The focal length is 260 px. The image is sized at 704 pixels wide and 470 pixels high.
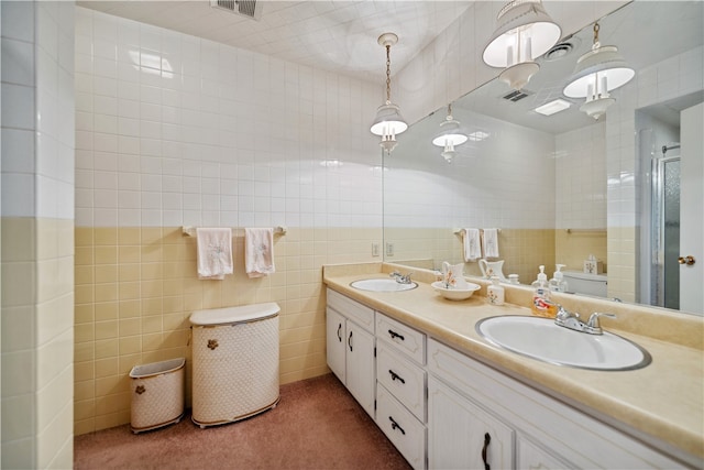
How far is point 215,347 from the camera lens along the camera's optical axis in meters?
1.61

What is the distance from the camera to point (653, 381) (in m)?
0.65

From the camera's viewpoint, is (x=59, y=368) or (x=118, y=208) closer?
(x=59, y=368)

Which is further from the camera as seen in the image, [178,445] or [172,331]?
[172,331]

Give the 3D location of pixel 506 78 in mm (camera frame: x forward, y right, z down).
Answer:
(1041, 609, -616)

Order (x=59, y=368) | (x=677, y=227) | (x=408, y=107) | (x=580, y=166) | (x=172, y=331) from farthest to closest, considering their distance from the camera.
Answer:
(x=408, y=107), (x=172, y=331), (x=580, y=166), (x=677, y=227), (x=59, y=368)

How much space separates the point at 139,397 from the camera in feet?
5.14

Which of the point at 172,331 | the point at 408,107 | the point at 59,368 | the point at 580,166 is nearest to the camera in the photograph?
the point at 59,368

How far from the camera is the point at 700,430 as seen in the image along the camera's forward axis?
480 mm

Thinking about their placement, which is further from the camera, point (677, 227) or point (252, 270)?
point (252, 270)

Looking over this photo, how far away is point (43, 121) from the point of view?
668 millimetres

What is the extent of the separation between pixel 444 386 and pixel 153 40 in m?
2.58

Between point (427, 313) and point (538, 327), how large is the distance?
44 cm

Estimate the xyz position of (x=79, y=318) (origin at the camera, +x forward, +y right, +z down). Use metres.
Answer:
(1.55, -1.60, 0.49)

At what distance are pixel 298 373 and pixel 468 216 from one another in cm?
178

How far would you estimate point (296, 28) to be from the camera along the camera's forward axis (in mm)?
1739

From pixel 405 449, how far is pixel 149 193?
2.07 metres

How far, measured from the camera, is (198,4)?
1.56m

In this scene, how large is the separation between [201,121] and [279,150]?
55 cm

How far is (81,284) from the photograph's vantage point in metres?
1.56

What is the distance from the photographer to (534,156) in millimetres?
1457

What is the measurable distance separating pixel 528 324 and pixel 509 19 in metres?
1.18

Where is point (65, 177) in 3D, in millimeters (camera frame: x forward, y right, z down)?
(764, -829, -166)
